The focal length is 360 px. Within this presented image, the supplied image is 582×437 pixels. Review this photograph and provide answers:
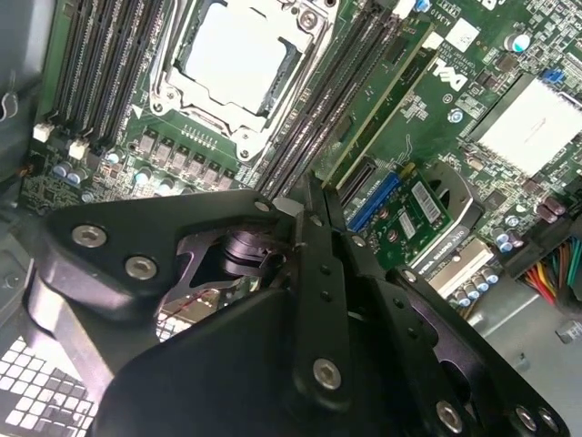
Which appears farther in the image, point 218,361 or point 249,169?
point 249,169

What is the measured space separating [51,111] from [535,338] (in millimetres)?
326

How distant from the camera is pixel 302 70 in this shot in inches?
7.54

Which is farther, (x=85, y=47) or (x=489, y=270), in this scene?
(x=489, y=270)

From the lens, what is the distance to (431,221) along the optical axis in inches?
6.75

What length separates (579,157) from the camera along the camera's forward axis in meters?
0.216

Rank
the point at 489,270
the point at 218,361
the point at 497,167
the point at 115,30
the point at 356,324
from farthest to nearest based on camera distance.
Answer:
the point at 489,270 → the point at 497,167 → the point at 115,30 → the point at 356,324 → the point at 218,361

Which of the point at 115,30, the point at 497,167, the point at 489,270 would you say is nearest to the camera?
the point at 115,30

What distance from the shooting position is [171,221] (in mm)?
89

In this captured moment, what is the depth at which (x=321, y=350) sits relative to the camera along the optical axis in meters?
0.069

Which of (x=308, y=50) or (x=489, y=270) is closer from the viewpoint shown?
(x=308, y=50)

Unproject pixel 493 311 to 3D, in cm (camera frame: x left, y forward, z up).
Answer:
(-15.0, 26.3, -7.1)

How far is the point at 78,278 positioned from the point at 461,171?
21.8cm

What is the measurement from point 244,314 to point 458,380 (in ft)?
0.213

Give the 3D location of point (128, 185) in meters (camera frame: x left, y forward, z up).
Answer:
(0.106, 0.236, 0.020)

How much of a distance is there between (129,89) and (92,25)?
0.112 ft

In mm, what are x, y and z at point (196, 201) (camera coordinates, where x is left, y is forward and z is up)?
(26, 102, 4)

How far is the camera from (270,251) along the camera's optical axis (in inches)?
4.58

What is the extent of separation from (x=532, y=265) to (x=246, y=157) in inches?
7.68

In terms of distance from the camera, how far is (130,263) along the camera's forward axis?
72 mm

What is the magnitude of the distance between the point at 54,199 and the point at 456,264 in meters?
0.282

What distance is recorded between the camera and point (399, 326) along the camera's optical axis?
87 millimetres

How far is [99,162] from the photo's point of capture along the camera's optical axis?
22.7 centimetres
